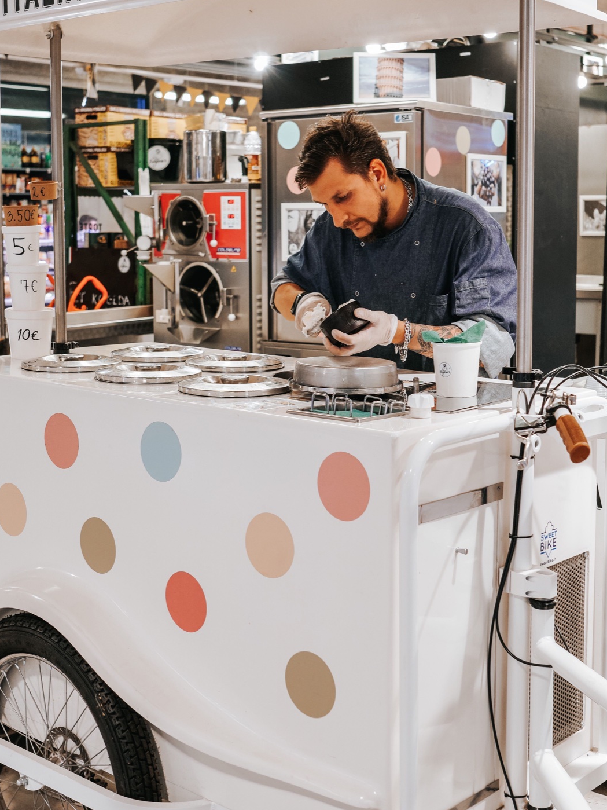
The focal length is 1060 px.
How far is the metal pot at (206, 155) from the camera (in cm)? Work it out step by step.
Edges: (203, 129), (203, 182)
Actual size ≈ 29.1 cm
Size in pixels = 182 − 129 = 53 px
Depth = focal length × actual size / size in pixels = 1060 × 29.1 / 53 = 582.0 cm
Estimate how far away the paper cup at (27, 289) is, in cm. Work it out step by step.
Edges: (27, 265), (27, 310)
Actual size ≈ 12.7 cm
Size in pixels = 310 − 265 = 45 px
Depth = focal length × actual size / size in pixels = 1060 × 12.7 / 45 = 299.2 cm
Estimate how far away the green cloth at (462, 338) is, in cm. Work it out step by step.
Edges: (420, 339), (485, 327)
Actual size ≈ 12.8 cm
Size in pixels = √((485 − 420)² + (339 − 327)²) = 66 px
Depth = focal length × actual size / size in pixels = 1060 × 12.8 / 66 = 205.6 cm
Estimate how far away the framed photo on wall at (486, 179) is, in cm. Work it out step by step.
Edges: (490, 155), (490, 211)
Actual size ≈ 27.7 cm
Size in pixels = 211 − 155 = 56 px
Depth = focal length × actual size / size in pixels = 1060 × 27.7 / 56 = 524.3 cm
